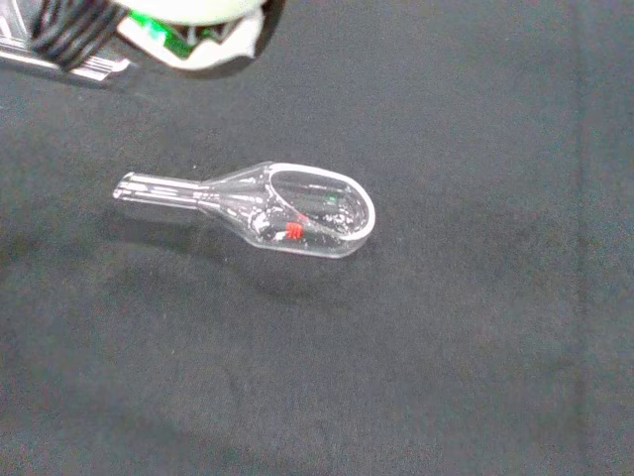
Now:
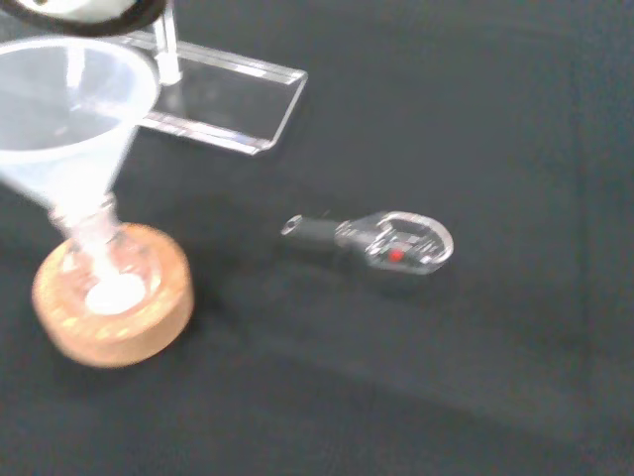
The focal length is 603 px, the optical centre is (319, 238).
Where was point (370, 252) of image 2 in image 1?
[250, 225]
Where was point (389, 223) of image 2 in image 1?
[278, 181]
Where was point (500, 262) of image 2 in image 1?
[451, 241]
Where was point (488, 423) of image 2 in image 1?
out of view
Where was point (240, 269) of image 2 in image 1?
[38, 250]
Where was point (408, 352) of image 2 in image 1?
[293, 386]
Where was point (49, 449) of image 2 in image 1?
out of view
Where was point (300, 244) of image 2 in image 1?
[141, 212]
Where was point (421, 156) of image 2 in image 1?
[348, 88]
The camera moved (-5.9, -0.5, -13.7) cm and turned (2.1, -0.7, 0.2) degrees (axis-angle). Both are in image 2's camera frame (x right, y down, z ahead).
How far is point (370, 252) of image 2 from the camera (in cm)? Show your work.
In image 1: (250, 225)
Lens distortion: small
Without the rotation = (250, 225) rotated by (-2.1, 0.7, -0.2) degrees = (257, 247)
Shift in x = 257 - 370 = -113 px
Pixels from centre = 257 - 319 = -62 px
Depth = (focal length · move right - pixels from centre · move ahead) / shift = (603 · (-5.9) - (-62) · (-13.7)) / (-113) = (-3557.7 - 849.4) / (-113) = -4407.1 / (-113) = 39.0 cm
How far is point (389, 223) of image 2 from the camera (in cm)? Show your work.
In image 1: (278, 181)
Lens distortion: small
Without the rotation = (278, 181) rotated by (-2.1, 0.7, -0.2) degrees = (285, 203)
Shift in x = 285 - 389 = -104 px
Pixels from centre = 285 - 319 = -34 px
Depth = (focal length · move right - pixels from centre · move ahead) / shift = (603 · (-5.9) - (-34) · (-13.7)) / (-104) = (-3557.7 - 465.8) / (-104) = -4023.5 / (-104) = 38.7 cm
